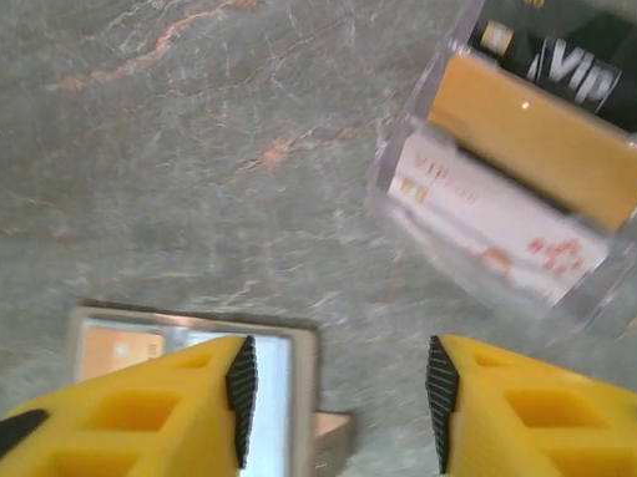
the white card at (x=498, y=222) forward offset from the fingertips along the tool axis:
10.0 cm
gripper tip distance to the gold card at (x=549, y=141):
12.8 cm
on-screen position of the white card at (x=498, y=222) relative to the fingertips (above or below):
Above
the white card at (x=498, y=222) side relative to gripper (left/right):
Right
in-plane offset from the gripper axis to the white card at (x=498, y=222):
Right: 6.3 cm, down: 3.1 cm
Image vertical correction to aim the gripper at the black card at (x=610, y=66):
Up
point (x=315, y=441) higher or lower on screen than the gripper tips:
Lower
